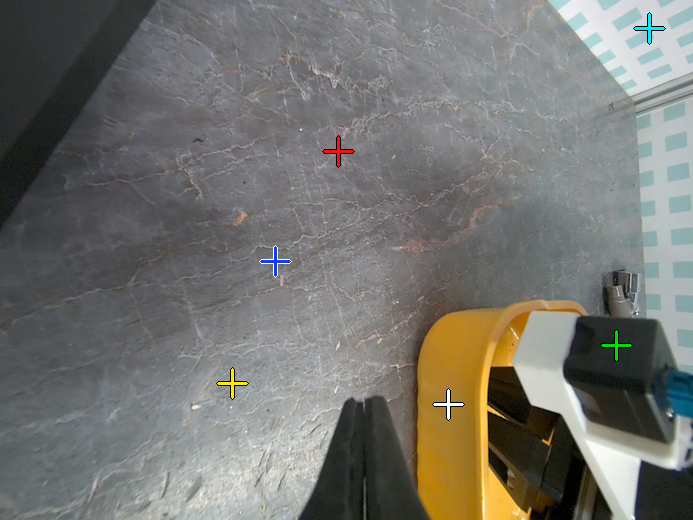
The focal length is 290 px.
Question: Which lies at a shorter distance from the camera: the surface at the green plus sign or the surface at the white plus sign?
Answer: the surface at the green plus sign

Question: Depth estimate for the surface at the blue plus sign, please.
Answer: 170 millimetres

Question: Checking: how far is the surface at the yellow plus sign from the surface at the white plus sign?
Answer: 131 millimetres

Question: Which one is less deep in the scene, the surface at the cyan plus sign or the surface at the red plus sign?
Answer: the surface at the red plus sign

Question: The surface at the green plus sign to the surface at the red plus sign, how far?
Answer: 171 millimetres

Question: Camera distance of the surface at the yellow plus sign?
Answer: 156 millimetres

